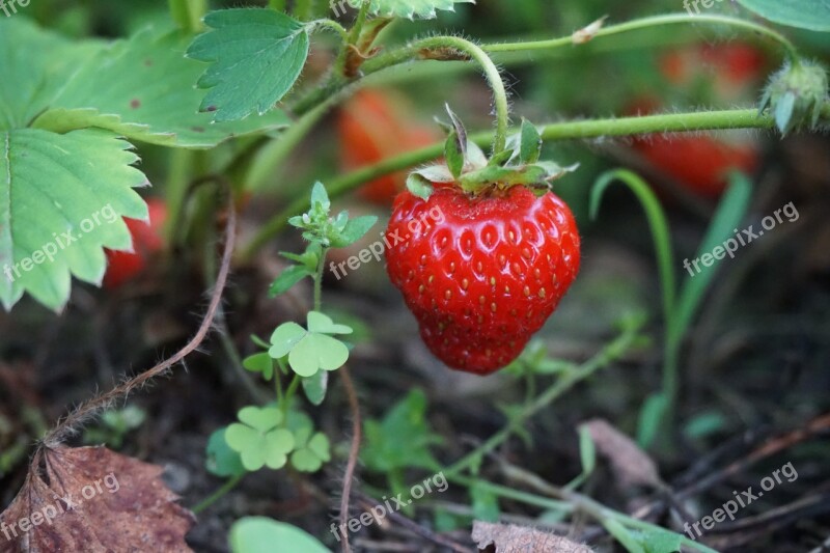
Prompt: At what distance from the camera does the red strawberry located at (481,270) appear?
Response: Approximately 167 mm

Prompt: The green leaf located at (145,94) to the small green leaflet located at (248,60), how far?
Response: Approximately 27 mm

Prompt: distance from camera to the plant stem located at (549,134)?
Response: Approximately 183 mm

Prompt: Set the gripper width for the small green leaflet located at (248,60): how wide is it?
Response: Approximately 15 mm

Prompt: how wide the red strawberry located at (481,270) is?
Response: Approximately 25 mm

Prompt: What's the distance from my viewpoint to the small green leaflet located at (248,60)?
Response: Approximately 170 mm

